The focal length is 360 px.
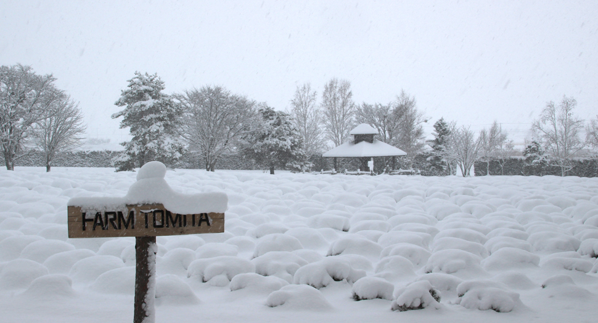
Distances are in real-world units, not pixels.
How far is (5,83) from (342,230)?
67.5ft

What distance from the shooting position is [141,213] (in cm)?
211

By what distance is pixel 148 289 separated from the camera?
224 centimetres

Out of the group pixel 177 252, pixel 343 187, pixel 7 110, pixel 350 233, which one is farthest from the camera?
pixel 7 110

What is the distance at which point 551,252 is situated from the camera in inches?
204

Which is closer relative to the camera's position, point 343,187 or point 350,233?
point 350,233

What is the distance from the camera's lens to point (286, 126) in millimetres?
26531

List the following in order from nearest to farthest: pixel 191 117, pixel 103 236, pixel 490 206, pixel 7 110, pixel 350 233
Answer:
pixel 103 236, pixel 350 233, pixel 490 206, pixel 7 110, pixel 191 117

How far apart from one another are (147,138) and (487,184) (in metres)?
17.5

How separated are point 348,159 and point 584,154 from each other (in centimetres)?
2024

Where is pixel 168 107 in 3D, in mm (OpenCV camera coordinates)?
(-7734, -3218, 21547)

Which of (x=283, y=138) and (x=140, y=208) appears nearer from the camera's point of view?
(x=140, y=208)

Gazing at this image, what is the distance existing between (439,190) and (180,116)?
17855 mm

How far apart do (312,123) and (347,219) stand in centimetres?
3168

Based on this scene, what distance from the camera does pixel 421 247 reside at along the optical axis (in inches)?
186

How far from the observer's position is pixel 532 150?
2948 cm

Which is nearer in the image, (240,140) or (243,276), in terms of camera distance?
(243,276)

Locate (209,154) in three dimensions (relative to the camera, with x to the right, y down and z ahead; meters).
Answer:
(-5.87, -0.45, 23.95)

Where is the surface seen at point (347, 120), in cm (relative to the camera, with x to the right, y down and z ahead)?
(494, -415, 3706)

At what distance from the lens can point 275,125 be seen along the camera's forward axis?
26641 mm

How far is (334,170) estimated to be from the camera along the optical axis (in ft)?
72.6

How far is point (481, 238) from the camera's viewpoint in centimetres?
541

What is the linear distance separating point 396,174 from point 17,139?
21.0 metres
